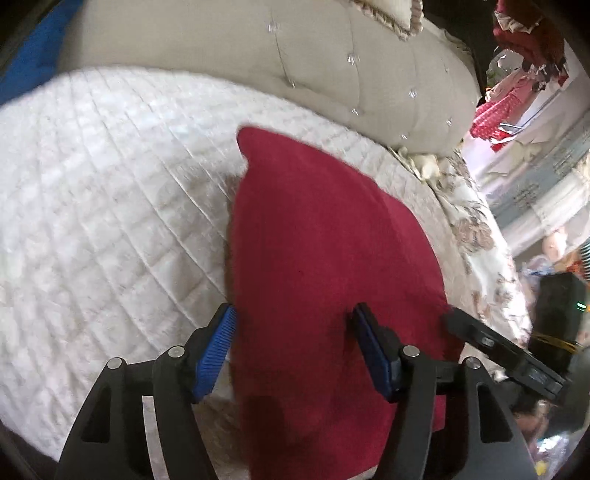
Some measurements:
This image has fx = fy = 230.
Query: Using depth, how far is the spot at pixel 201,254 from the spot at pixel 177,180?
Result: 7.8 centimetres
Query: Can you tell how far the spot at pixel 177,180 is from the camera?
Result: 17.8 centimetres
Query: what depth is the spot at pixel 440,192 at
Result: 55.0 centimetres
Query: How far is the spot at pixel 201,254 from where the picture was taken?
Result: 15.9 centimetres
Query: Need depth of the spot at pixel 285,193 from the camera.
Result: 15.0 centimetres
